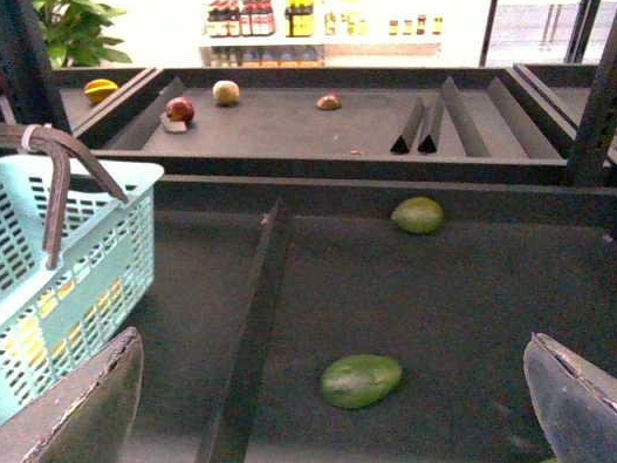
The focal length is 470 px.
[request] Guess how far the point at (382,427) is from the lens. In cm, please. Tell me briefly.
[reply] I'd estimate 53 cm.
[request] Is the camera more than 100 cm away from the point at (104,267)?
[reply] no
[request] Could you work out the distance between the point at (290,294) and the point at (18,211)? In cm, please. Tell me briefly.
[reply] Just about 43 cm.
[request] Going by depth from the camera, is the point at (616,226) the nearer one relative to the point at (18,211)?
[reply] no
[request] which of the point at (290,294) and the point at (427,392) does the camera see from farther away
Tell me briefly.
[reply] The point at (290,294), by depth.
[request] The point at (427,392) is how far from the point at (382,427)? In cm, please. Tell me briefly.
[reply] Estimated: 8 cm.
